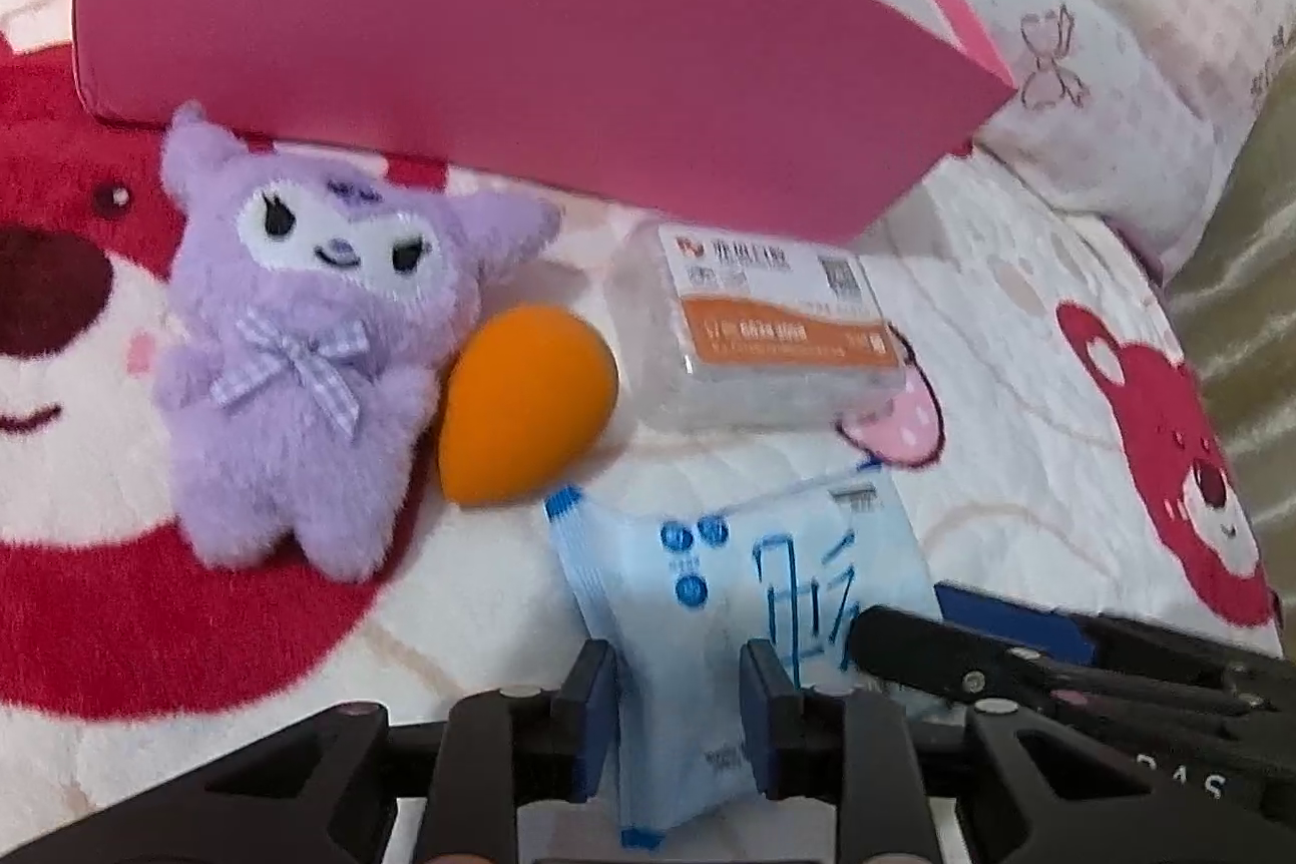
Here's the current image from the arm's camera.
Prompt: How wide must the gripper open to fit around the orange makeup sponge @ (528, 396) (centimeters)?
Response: My estimate is 4.4 cm.

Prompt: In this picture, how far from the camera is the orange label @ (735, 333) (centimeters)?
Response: It's roughly 22.4 cm from the lens.

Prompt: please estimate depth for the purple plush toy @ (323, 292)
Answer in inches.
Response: It's 6.1 in away.

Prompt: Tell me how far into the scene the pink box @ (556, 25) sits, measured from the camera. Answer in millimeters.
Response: I'd estimate 186 mm.

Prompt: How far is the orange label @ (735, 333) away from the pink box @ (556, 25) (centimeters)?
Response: Roughly 10.9 cm in a straight line.

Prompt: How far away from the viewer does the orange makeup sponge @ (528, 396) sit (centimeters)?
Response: About 18.0 cm from the camera.

